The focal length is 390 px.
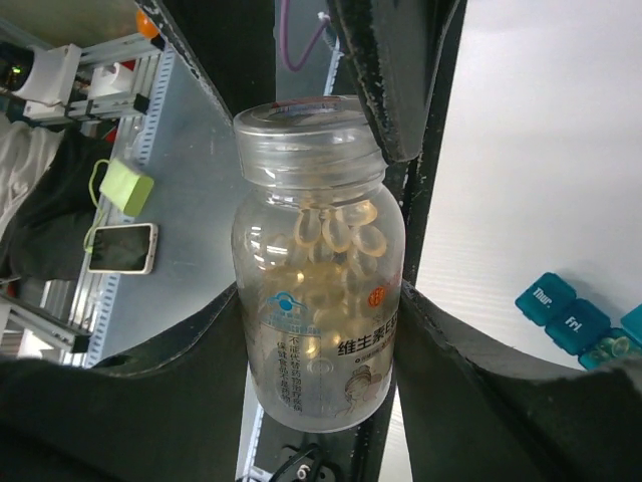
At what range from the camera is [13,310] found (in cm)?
75.0

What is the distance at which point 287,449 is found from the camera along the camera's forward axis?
0.422m

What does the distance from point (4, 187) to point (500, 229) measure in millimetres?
988

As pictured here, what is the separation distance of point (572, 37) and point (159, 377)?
1.443ft

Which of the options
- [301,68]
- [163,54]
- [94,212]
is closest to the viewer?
[301,68]

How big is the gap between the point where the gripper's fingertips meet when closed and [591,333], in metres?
0.251

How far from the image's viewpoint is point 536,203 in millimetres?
346

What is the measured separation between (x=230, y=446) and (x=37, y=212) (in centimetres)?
97.0

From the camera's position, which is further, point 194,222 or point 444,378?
point 194,222

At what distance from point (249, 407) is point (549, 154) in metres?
0.415

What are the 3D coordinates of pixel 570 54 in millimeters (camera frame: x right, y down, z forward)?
(223, -172, 354)

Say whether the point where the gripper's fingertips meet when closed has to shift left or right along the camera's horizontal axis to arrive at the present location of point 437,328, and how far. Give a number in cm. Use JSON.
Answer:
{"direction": "right", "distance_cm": 2.9}

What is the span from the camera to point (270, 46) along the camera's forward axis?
0.112m

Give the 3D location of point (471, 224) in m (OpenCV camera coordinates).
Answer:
(0.139, -0.018, 0.372)

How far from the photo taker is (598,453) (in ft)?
0.133

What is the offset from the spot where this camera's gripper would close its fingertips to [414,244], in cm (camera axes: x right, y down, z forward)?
(9.2, -1.6, 25.2)

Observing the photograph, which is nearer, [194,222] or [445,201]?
[445,201]

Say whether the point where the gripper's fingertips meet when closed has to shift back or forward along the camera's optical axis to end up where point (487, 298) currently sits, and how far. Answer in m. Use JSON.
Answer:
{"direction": "forward", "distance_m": 0.204}

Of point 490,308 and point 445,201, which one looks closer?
point 490,308

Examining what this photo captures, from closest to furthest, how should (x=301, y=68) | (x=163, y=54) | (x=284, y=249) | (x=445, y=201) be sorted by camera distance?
(x=284, y=249)
(x=445, y=201)
(x=301, y=68)
(x=163, y=54)

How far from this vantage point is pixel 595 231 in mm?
319

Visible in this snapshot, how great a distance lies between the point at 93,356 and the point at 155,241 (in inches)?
8.76

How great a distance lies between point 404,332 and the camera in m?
0.121

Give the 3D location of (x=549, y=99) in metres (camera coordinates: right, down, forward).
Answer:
(0.205, -0.131, 0.356)

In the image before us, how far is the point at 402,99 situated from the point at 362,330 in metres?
0.061

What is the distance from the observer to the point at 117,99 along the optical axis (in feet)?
2.371

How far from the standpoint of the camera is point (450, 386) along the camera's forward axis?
3.03 inches
